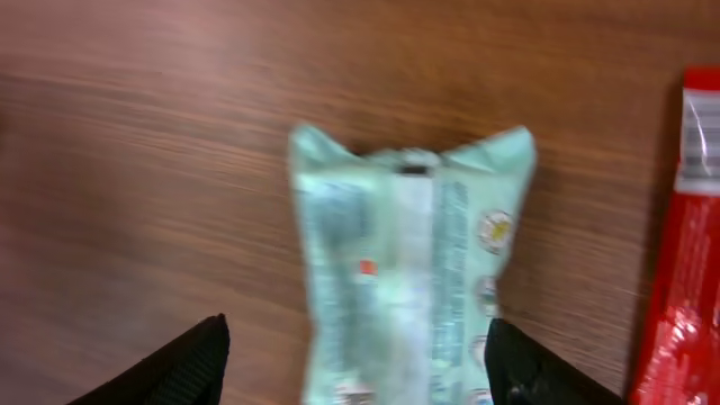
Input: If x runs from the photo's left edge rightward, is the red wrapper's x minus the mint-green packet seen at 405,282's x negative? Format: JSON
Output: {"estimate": "no"}
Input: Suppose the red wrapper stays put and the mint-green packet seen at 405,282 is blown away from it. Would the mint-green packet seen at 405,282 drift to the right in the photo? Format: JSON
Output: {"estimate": "no"}
